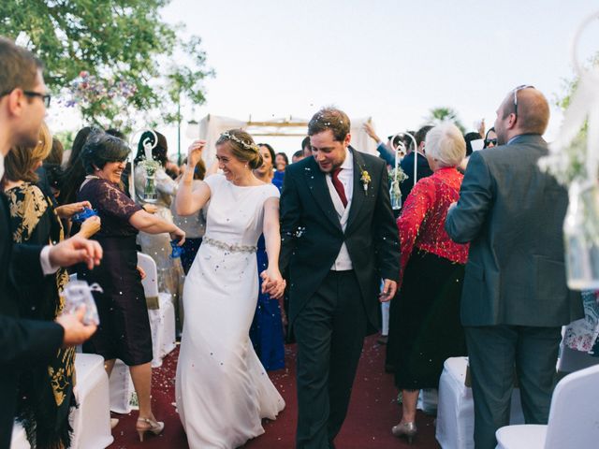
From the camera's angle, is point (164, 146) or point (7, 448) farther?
point (164, 146)

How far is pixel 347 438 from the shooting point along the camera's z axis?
12.5 ft

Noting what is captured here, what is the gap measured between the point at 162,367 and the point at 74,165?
85.5 inches

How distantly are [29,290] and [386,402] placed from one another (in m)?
2.98

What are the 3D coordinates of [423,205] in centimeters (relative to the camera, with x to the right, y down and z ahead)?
(74, -12, 351)

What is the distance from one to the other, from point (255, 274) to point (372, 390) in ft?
5.53

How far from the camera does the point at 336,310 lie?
3.21m

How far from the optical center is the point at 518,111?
274cm

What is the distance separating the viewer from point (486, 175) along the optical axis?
269 centimetres

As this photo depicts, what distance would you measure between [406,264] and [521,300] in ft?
3.53

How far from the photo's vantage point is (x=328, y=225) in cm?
315

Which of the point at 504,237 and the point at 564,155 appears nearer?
the point at 564,155

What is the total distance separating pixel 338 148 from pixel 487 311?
1.14 m

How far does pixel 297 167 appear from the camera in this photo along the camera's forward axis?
3.26m

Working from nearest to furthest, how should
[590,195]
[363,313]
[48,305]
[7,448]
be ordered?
[590,195] → [7,448] → [48,305] → [363,313]

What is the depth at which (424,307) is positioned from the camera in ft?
12.1

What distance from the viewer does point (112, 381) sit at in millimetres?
4250

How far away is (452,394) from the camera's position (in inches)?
135

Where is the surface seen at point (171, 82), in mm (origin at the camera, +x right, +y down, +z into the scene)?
(-3970, -4407, 18172)

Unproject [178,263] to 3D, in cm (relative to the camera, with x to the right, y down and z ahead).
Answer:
(-127, 41, 611)

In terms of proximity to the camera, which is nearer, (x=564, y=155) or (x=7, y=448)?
(x=564, y=155)

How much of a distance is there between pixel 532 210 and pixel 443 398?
1501mm

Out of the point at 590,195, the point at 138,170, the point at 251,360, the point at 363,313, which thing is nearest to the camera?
the point at 590,195
